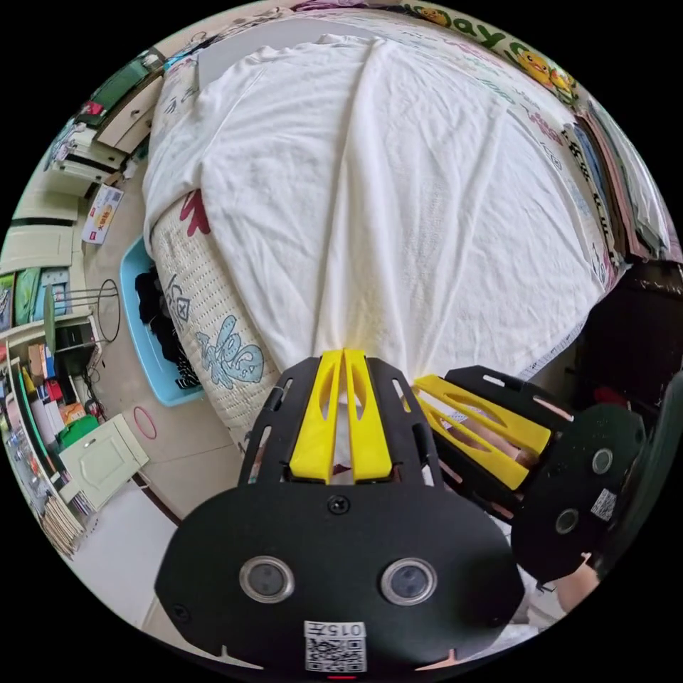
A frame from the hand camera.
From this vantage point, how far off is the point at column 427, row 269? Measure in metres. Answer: ~0.159 m.
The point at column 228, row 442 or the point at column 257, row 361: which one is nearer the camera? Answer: The point at column 257, row 361.
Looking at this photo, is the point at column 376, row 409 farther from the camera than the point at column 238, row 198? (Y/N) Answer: N.
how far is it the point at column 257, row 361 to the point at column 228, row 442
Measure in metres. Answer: ~0.912 m.
